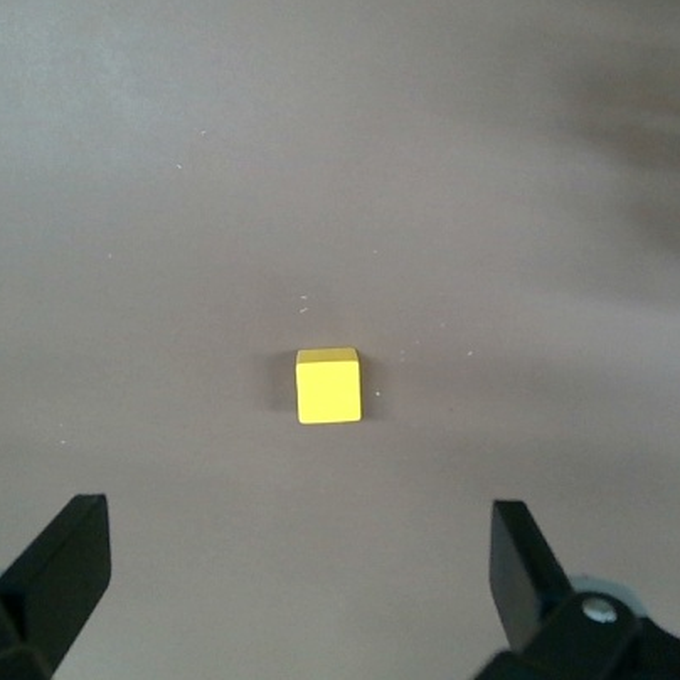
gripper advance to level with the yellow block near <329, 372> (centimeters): 35
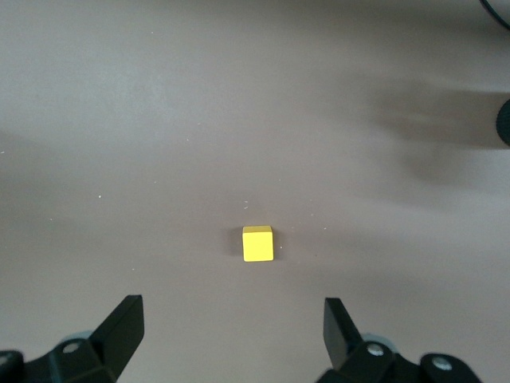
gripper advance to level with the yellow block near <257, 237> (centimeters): 35
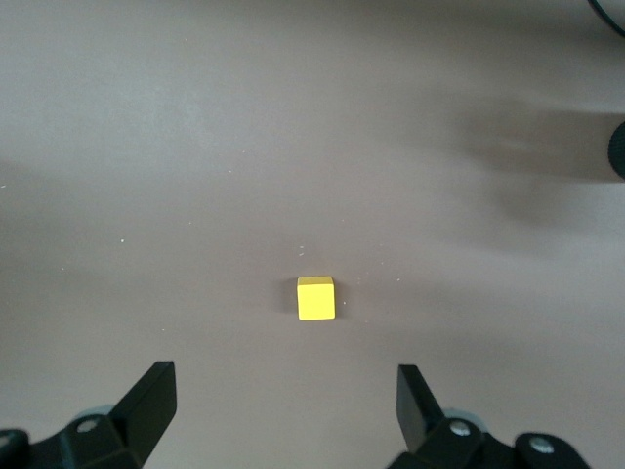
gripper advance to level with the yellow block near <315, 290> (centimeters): 35
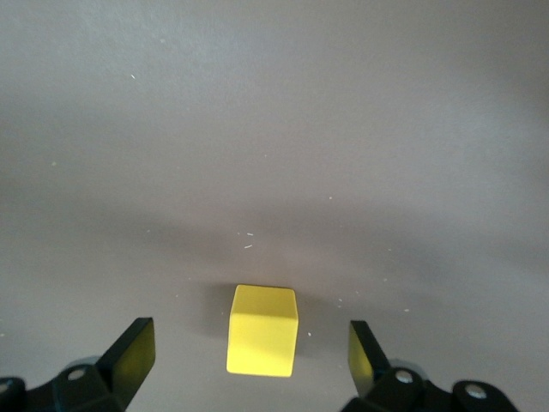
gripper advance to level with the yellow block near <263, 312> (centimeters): 8
